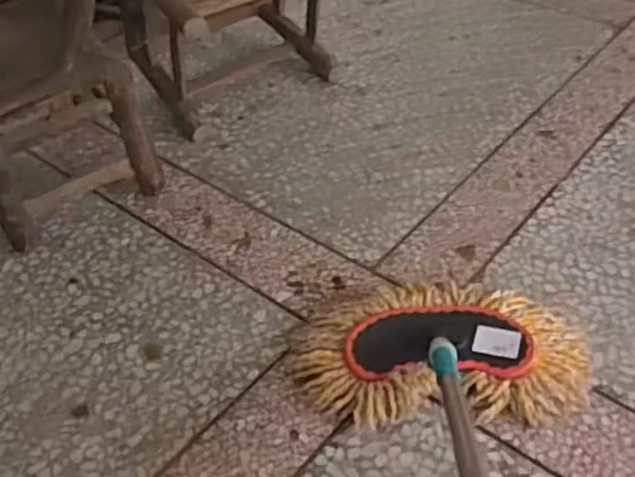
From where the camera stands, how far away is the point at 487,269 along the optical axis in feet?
3.74

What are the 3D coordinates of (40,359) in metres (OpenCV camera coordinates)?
(-0.415, 0.181, 1.087)

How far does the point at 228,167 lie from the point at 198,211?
0.431 feet

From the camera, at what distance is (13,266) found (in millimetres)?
1241

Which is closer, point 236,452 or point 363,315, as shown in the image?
point 236,452

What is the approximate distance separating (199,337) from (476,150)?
658 mm

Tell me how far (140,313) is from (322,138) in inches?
21.21

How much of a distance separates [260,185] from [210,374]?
438mm

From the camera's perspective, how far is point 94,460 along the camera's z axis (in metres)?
0.95

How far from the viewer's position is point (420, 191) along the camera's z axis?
130.1 cm

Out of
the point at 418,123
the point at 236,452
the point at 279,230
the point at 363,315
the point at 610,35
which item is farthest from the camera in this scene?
the point at 610,35

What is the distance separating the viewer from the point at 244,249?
1222 millimetres

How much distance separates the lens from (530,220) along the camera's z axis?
1224mm

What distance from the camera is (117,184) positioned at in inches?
53.75

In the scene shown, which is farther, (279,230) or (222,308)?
(279,230)

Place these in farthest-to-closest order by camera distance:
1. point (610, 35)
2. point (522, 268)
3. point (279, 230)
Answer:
point (610, 35), point (279, 230), point (522, 268)

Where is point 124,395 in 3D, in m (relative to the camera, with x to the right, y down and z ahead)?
(-0.271, 0.221, 1.017)

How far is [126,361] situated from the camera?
1062 mm

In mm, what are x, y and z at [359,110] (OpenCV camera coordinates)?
(89, -273, 1515)

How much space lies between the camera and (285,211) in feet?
4.23

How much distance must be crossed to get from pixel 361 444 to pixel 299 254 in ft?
1.23

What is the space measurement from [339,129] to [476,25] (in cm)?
55.9

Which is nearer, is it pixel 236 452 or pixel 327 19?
pixel 236 452
